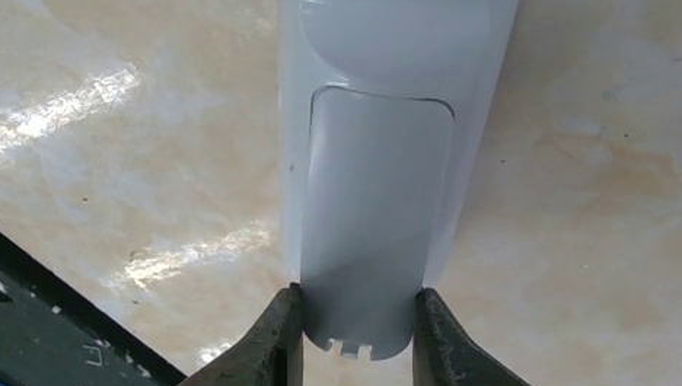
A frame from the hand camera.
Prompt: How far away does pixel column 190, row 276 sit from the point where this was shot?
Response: 0.20 meters

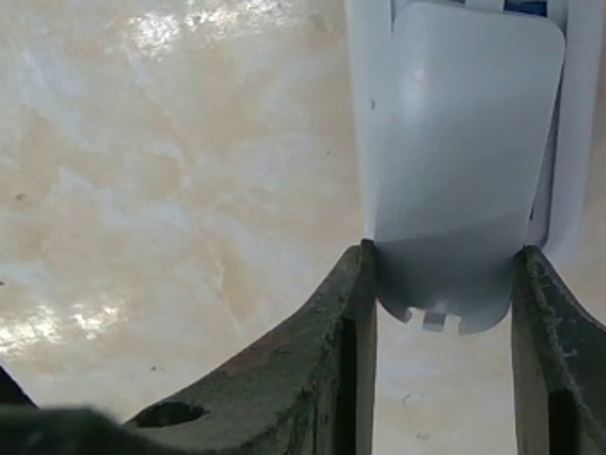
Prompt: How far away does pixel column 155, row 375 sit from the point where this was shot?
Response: 0.21 meters

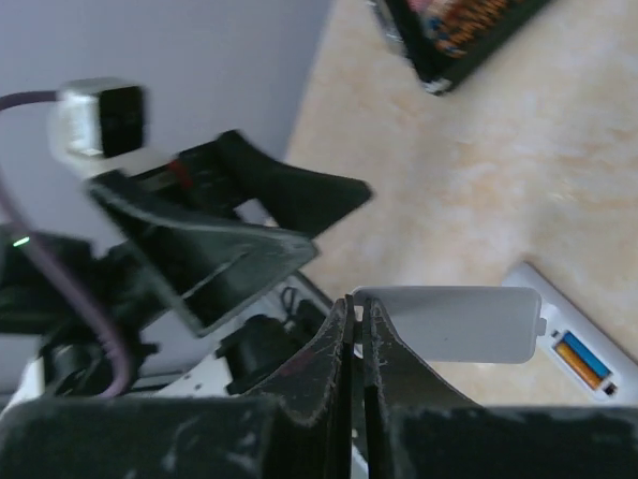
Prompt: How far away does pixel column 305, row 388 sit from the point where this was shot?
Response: 0.08 meters

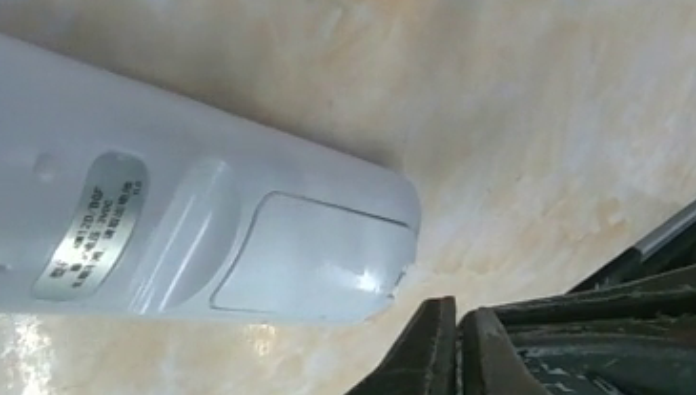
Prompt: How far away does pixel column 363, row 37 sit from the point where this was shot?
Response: 0.20 meters

